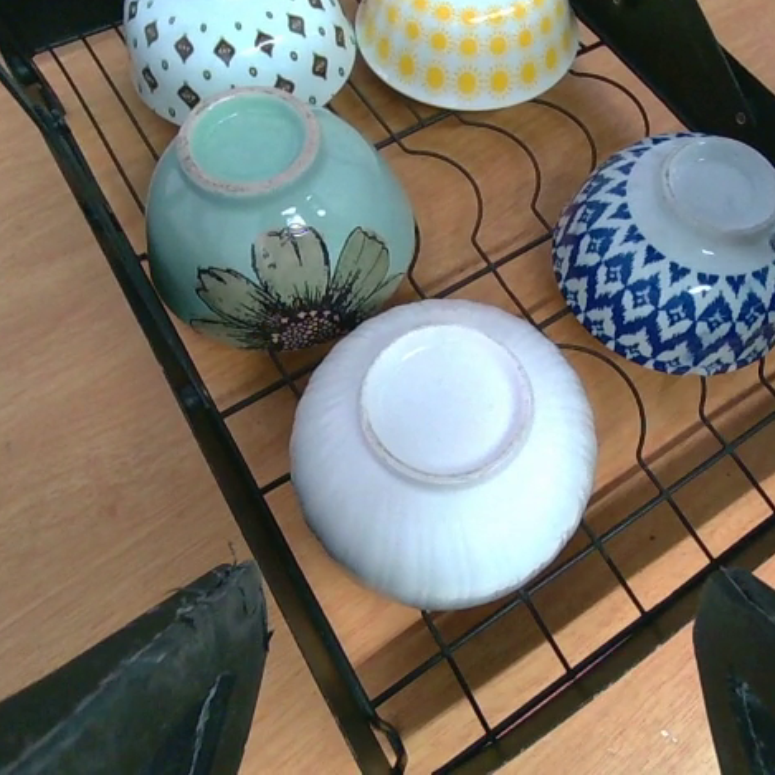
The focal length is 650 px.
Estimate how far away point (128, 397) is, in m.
0.292
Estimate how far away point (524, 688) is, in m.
0.253
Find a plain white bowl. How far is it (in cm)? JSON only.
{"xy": [445, 448], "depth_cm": 20.0}
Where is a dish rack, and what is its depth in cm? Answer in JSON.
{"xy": [651, 55], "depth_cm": 33.8}
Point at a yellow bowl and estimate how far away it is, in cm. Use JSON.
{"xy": [468, 47], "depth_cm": 31.3}
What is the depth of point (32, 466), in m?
0.277
